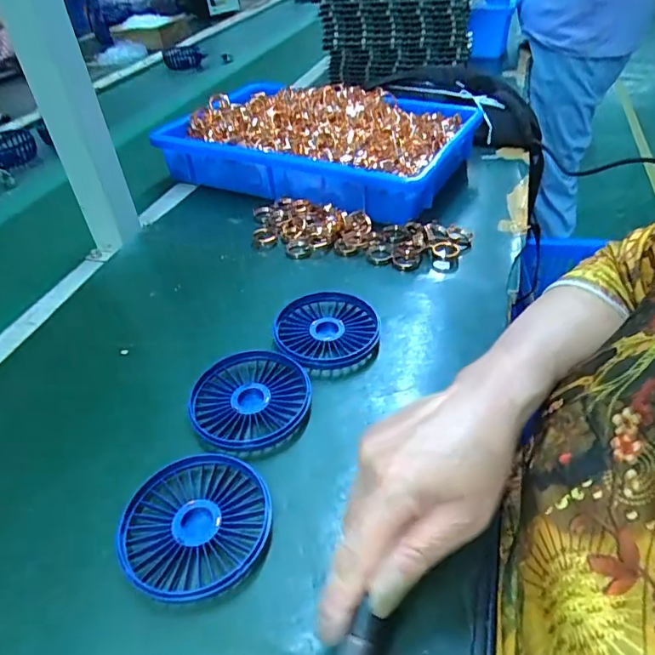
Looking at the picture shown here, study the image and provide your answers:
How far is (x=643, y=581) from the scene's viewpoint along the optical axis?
0.182 m

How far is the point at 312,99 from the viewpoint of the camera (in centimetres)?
64.3

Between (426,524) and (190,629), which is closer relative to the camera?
(426,524)

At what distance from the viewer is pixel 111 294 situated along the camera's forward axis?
46.4 cm

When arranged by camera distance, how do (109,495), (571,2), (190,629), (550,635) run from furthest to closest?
(571,2), (109,495), (190,629), (550,635)

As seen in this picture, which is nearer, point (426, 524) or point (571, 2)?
point (426, 524)

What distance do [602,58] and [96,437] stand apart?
3.847 ft

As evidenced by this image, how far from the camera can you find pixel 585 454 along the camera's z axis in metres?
0.227

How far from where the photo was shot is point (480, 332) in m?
0.425

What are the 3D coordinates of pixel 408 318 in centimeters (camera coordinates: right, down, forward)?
(7.2, -0.8, 44.1)

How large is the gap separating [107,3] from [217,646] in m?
1.247

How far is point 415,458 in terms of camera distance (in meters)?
0.241

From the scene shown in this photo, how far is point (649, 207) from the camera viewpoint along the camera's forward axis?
2.053m

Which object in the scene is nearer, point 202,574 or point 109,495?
point 202,574

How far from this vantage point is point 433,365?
399 mm

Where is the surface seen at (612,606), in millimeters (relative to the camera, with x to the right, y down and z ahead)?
(106, 103, 186)

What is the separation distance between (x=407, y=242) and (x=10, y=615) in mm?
426

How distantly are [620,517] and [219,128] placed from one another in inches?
23.23

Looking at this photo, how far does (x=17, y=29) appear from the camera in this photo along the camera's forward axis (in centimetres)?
38.0

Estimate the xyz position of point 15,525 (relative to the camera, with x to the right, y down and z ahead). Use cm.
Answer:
(-19.5, 12.4, 31.3)

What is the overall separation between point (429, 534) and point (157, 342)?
0.948 ft

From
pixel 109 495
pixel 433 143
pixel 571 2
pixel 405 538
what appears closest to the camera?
pixel 405 538

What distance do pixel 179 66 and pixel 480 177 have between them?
2.244ft
